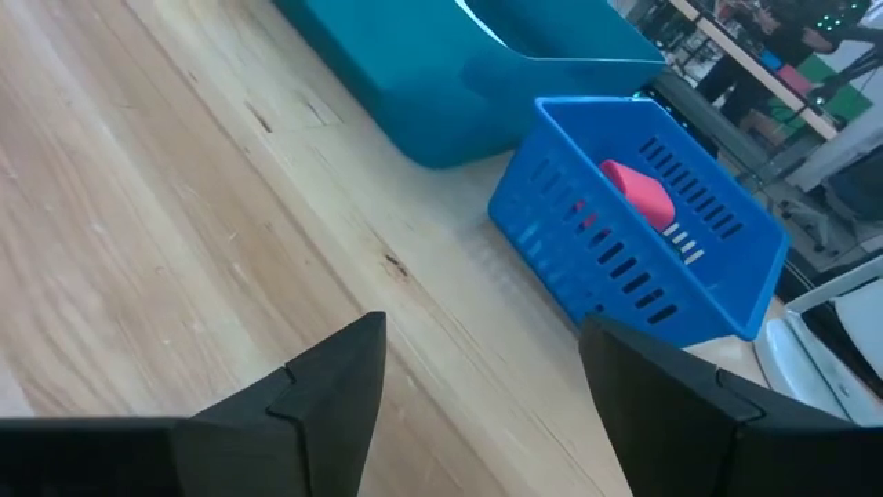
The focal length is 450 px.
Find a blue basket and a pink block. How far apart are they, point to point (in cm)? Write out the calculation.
Blue basket: pixel (685, 285), depth ≈ 15.0 cm
Pink block: pixel (645, 192), depth ≈ 23.9 cm
Gap in the image plane ≈ 5.0 cm
Depth gap = 23.9 - 15.0 = 8.9 cm
Straight-line distance = √(gap in the image plane² + depth gap²) = √(5.0² + 8.9²) = 10.2 cm
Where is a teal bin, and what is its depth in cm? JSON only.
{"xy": [446, 84], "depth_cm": 17.8}
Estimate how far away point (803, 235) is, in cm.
353.9
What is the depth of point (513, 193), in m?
0.194
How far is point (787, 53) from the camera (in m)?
2.505
